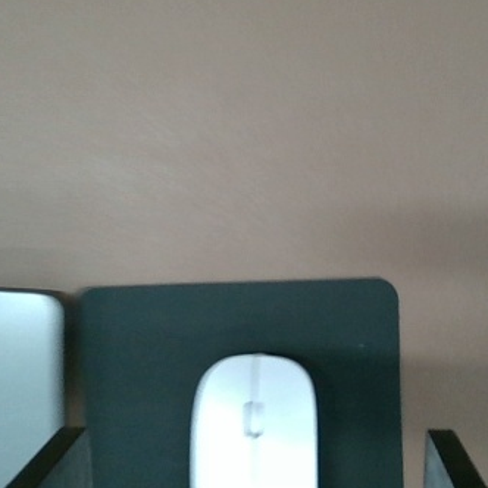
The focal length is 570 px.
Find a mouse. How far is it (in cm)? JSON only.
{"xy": [255, 466], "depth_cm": 26.4}
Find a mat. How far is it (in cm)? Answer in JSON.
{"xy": [244, 327], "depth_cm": 27.3}
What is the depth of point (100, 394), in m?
0.28
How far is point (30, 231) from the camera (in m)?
0.28
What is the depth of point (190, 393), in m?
0.28
